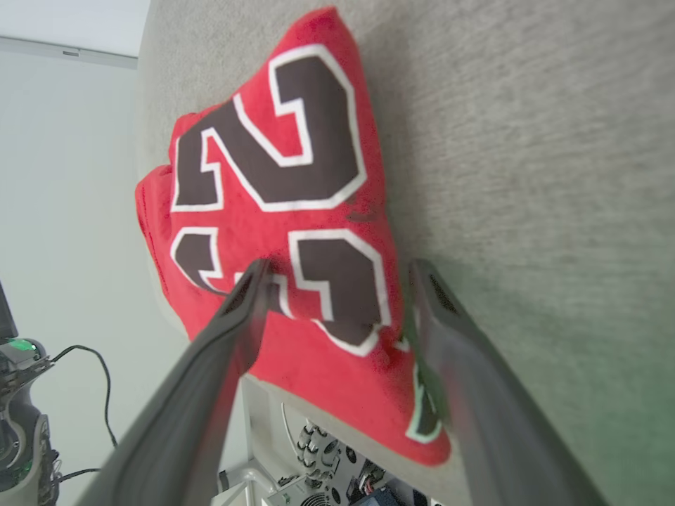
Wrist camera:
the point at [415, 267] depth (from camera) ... 10.3 centimeters
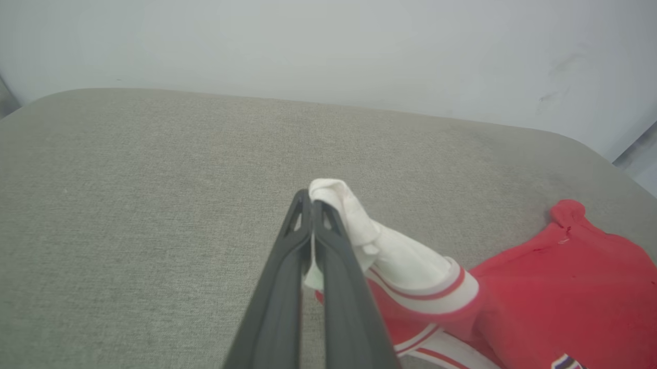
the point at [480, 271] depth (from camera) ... 24.2 centimeters
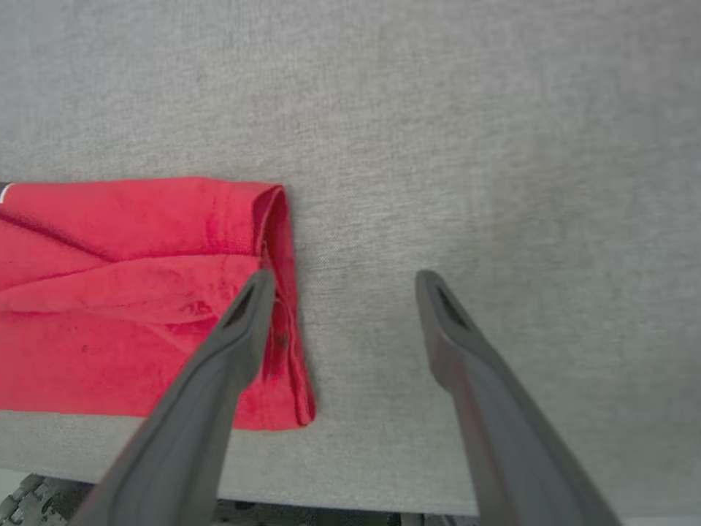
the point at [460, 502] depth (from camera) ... 14.8 centimeters
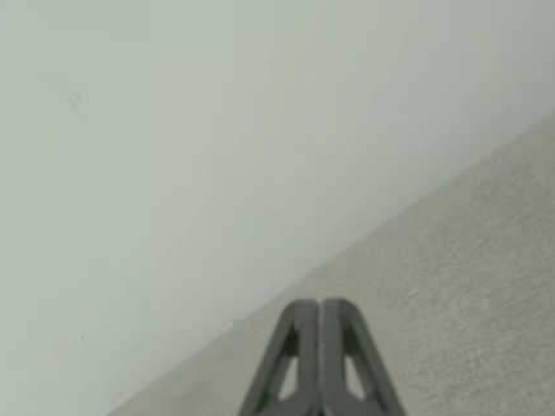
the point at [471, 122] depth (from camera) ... 65.4 centimeters
